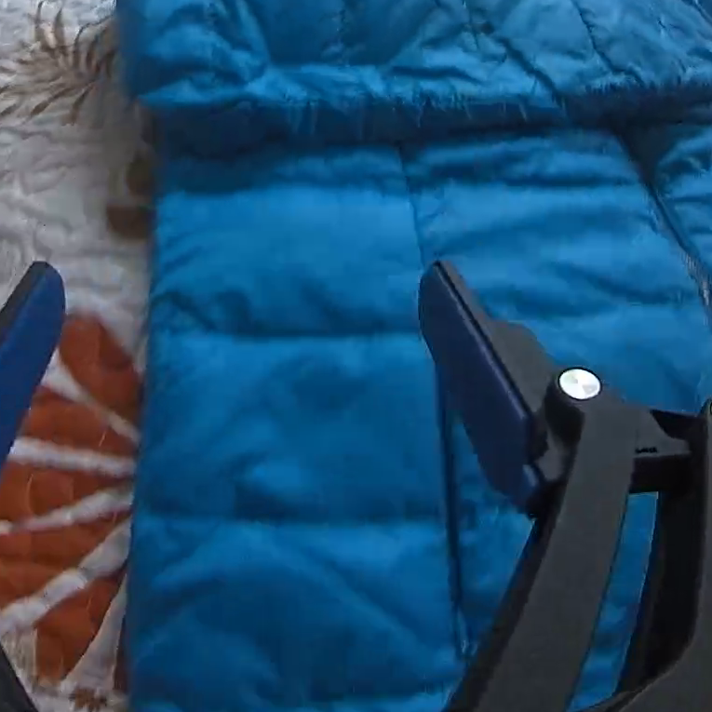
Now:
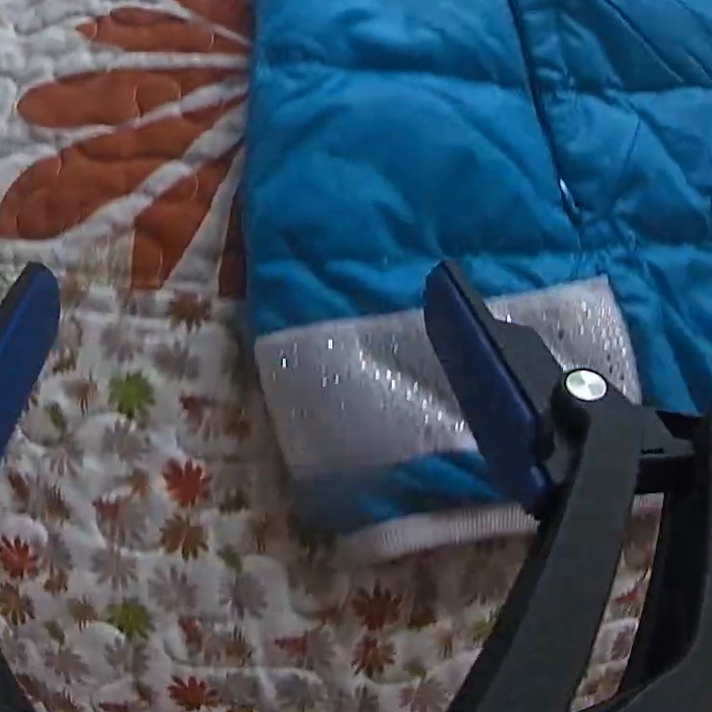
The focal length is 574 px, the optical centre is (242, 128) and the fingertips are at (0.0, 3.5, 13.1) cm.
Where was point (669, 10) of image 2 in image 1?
[637, 377]
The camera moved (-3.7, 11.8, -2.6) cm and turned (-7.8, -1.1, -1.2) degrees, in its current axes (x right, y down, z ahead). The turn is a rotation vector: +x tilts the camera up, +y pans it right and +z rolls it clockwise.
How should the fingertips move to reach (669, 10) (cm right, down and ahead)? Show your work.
Match in image 1: (637, 377)
Lens distortion: too large to triangulate
Depth by eye ≈ 18.7 cm
Right of the camera ≈ 17.9 cm
Down from the camera ≈ -4.9 cm
From the fingertips = (right, down, depth) − fingertips = (17.9, -4.9, 18.7) − (0.0, 3.5, 13.1) = (17.9, -8.4, 5.6) cm
Between the fingers? no
